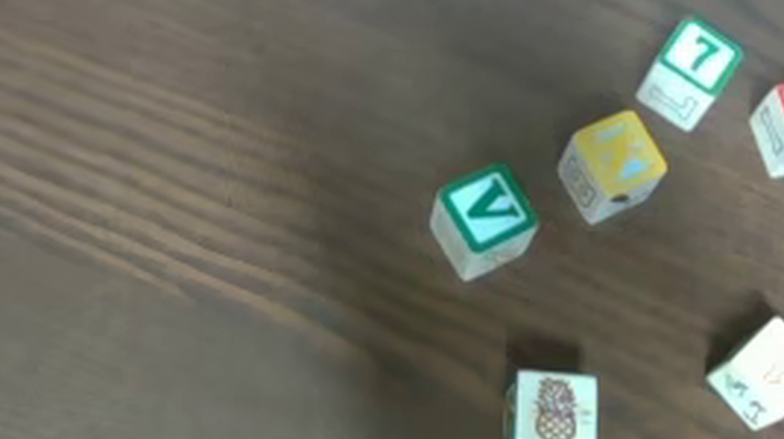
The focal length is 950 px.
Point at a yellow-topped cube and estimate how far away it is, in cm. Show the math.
Location: (612, 168)
Edge pixels: (566, 188), (655, 144)
Size in pixels = sqrt((655 - 566)^2 + (188 - 144)^2) = 99 px
Actual size: about 4.1 cm
Depth = focal length * actual size / size in pixels = 950 * 4.1 / 99 = 39.3 cm
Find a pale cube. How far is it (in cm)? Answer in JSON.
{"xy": [770, 376], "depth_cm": 37.1}
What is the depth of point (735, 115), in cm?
43.5
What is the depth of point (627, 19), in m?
0.44
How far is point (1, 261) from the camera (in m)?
0.36
